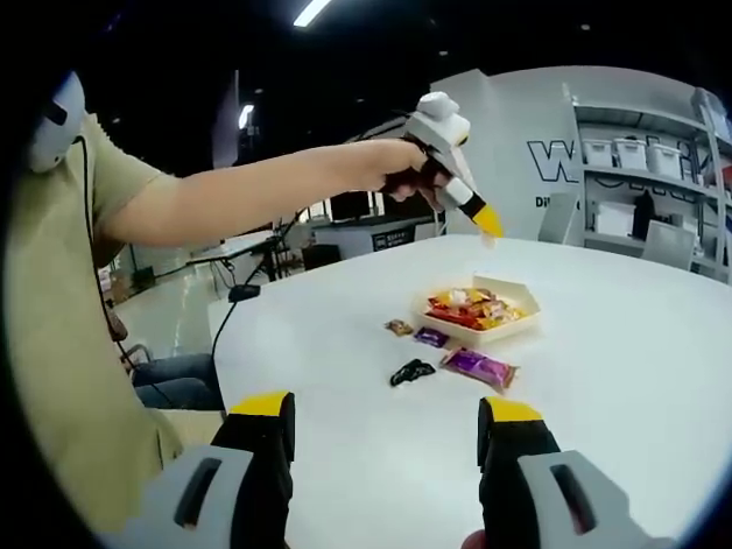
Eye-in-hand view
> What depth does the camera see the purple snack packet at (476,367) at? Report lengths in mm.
229 mm.
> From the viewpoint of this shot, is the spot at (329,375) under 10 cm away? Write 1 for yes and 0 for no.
0
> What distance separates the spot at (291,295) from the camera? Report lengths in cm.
59.2 cm.
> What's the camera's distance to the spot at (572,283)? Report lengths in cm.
41.2 cm.
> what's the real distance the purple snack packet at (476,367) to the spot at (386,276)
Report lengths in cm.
42.4 cm.
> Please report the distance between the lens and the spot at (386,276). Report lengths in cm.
63.8 cm.
